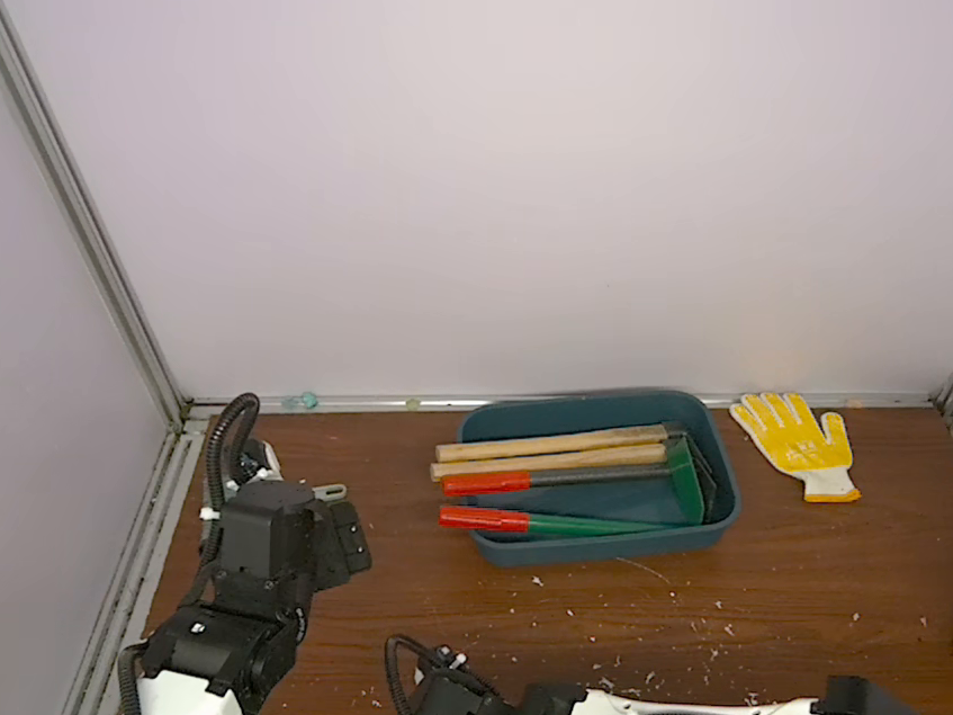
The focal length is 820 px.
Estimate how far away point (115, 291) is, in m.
1.078
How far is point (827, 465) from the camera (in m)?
1.145
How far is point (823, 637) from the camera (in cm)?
98.4
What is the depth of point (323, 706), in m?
0.939
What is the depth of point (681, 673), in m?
0.957
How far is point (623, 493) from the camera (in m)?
1.124
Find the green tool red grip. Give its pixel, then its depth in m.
(688, 494), 1.053 m
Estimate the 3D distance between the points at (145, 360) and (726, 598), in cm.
86.9
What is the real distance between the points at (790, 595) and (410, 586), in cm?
47.4
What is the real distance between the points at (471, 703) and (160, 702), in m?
0.234
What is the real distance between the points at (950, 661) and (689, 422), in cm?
44.3
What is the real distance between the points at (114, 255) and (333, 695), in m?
0.636
